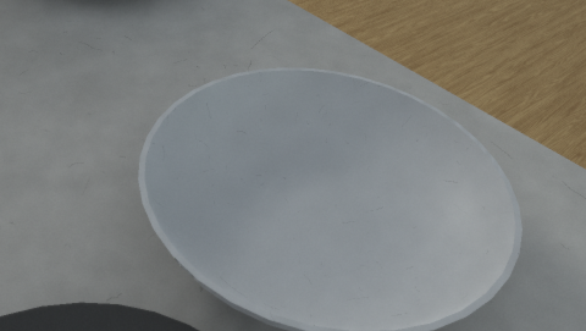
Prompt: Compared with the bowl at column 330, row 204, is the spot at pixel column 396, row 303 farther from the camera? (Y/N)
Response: N.

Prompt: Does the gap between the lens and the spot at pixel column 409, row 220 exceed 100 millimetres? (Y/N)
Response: Y.

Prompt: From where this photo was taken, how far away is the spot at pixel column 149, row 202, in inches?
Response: ~9.0 inches.

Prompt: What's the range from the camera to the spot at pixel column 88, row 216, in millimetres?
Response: ~269 millimetres.

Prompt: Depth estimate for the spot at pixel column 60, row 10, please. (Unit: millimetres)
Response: ~431 millimetres.

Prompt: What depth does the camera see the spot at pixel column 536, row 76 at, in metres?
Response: ~2.468 metres.

